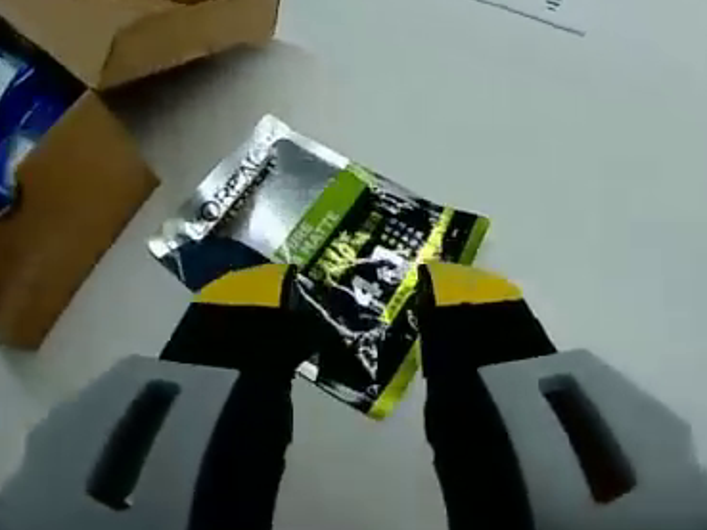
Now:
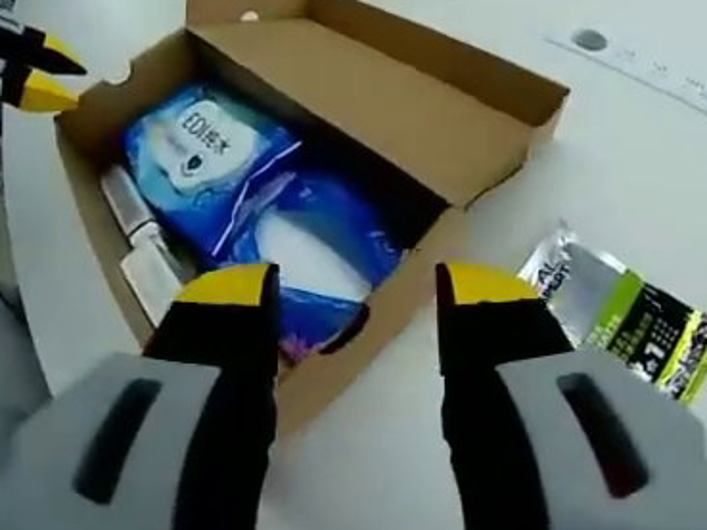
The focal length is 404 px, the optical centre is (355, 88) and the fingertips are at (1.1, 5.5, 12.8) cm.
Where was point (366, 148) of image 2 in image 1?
[52, 57]
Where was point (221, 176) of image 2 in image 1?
out of view
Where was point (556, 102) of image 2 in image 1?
out of view
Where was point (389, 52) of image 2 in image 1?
out of view
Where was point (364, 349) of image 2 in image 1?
[45, 226]
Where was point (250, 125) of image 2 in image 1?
[13, 67]
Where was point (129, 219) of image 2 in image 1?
out of view
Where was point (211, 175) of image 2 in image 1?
out of view
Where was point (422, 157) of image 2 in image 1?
[82, 55]
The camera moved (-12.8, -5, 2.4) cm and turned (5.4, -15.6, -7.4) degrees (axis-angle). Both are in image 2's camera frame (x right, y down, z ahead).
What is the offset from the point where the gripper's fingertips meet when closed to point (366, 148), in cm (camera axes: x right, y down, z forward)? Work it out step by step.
In image 1: (52, 57)
Lens distortion: too large to triangulate
Depth by eye: about 21.1 cm
Right of the camera = (x - centre x) * depth / focal length = (366 - 355) * 21.1 / 404 = 0.6 cm
Down from the camera = (y - centre y) * depth / focal length = (148 - 88) * 21.1 / 404 = 3.1 cm
Offset = (right, down, depth) - fingertips = (0.6, 3.1, 21.1) - (1.1, 5.5, 12.8) = (-0.5, -2.4, 8.3) cm
Is that point where the fingertips would close? no
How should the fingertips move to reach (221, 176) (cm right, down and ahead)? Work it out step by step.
In image 1: out of view, so can't triangulate
Depth by eye: about 26.4 cm
Right of the camera: about -9.3 cm
Down from the camera: about 6.1 cm
Offset = (right, down, depth) - fingertips = (-9.3, 6.1, 26.4) - (1.1, 5.5, 12.8) = (-10.4, 0.6, 13.6) cm
Is that point where the fingertips would close? no
